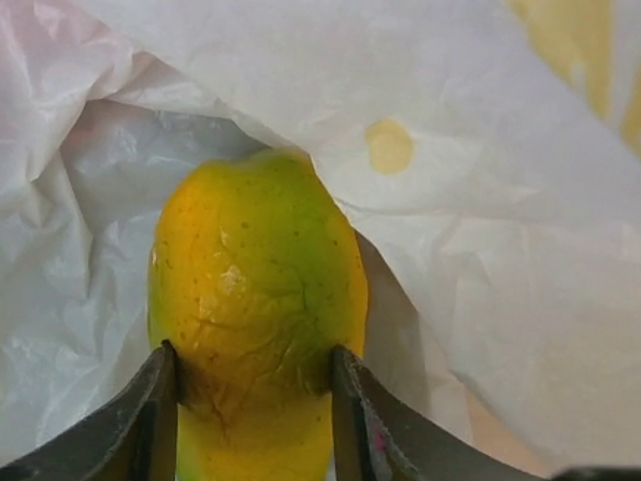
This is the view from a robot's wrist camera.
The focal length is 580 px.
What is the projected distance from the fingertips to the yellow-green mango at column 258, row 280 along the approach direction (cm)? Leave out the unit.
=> 0.8
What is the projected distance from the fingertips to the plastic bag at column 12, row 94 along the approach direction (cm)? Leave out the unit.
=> 7.3
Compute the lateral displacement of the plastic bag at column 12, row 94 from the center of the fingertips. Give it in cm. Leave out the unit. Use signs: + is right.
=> -7.3
